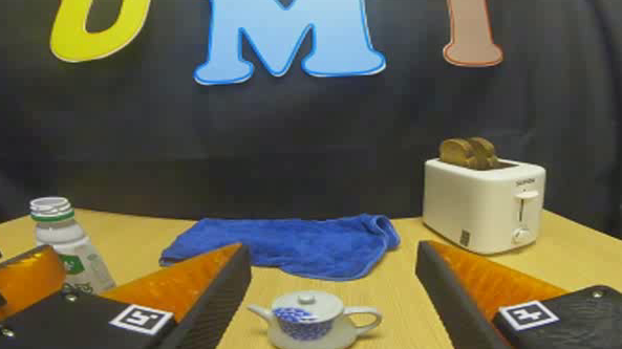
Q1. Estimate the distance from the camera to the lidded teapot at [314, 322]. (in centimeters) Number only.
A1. 23.0

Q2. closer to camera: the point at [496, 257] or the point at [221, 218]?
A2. point at [496, 257]

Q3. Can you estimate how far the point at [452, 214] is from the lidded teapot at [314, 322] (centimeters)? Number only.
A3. 31.6

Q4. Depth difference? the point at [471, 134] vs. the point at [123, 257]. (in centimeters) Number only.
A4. 11.8

